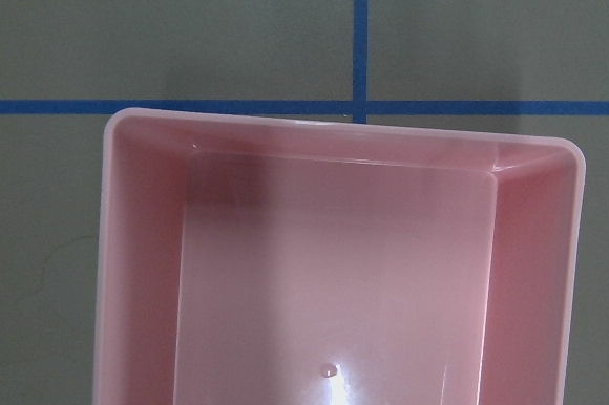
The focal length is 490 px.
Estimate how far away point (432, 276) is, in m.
0.351
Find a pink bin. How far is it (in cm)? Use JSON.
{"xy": [334, 300], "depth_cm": 35.2}
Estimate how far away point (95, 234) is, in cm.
35.4
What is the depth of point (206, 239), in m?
0.350
